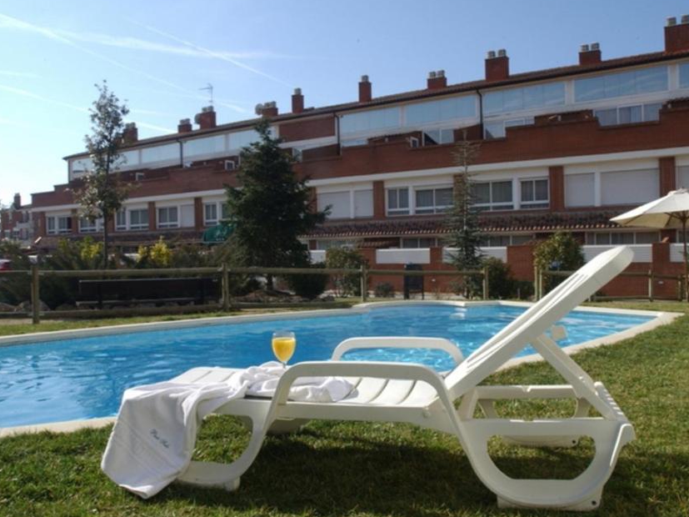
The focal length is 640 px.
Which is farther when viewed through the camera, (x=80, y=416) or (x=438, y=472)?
(x=80, y=416)

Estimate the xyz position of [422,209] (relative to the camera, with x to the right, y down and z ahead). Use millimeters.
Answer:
(3766, -2344, 30463)

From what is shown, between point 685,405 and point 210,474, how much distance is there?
3.27 metres

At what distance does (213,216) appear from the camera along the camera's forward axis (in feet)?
122

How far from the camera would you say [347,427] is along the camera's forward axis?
4.08 metres

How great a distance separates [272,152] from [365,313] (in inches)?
336

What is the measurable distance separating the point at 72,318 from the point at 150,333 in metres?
2.62

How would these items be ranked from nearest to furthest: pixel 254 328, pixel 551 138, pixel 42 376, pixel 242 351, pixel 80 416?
pixel 80 416 → pixel 42 376 → pixel 242 351 → pixel 254 328 → pixel 551 138

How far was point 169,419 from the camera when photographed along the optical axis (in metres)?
3.11

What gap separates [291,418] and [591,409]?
2.36 meters

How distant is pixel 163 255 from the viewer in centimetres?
1792

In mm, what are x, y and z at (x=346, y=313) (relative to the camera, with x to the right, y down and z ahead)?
(57, 1223, 14061)

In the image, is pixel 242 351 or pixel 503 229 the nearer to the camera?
pixel 242 351

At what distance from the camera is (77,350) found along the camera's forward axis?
9.37 metres

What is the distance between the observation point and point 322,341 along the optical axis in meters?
10.7

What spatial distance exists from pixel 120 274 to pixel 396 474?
36.0 ft

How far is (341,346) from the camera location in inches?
167

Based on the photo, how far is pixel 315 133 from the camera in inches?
1434

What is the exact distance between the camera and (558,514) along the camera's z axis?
2.73 metres

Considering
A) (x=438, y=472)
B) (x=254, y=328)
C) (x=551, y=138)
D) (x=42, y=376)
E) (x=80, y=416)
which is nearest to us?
(x=438, y=472)

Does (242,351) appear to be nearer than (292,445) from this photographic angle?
No

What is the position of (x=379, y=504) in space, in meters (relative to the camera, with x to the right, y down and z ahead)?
(0.16, 1.11, 2.90)

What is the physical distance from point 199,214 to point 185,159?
749 centimetres
